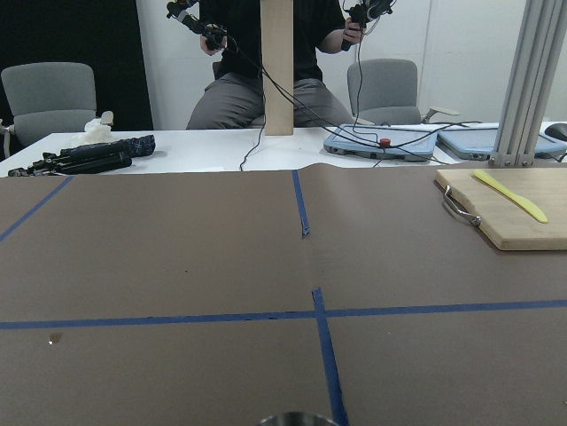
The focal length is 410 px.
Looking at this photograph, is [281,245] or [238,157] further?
[238,157]

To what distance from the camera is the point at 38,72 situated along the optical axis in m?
2.147

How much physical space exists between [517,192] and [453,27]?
7.364 feet

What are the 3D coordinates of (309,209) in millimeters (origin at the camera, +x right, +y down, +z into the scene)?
(38, -9, 611)

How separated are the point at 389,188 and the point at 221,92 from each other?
1.038m

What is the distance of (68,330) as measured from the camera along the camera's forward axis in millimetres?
386

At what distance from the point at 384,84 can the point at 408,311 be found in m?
1.981

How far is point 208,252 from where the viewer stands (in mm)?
506

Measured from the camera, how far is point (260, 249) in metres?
0.511

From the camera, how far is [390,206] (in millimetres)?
612

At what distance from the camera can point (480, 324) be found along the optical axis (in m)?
0.384

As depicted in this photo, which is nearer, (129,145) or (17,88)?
(129,145)

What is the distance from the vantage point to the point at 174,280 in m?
0.456

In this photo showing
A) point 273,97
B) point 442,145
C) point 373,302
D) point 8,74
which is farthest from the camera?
point 8,74

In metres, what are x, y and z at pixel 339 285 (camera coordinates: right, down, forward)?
(0.060, 0.075, 0.443)

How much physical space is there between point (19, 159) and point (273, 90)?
29.68 inches

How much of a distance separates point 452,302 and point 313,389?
0.588 feet

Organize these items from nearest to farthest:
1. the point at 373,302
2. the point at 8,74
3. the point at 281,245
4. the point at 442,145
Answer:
the point at 373,302
the point at 281,245
the point at 442,145
the point at 8,74

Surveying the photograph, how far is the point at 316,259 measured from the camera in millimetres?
488

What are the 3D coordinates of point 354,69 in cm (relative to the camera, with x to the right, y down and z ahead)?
(35.6, -73.2, 207.3)

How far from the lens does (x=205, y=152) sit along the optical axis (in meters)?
1.202

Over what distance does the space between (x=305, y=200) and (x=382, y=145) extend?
1.759 feet

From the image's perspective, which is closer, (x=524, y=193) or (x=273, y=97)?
(x=524, y=193)
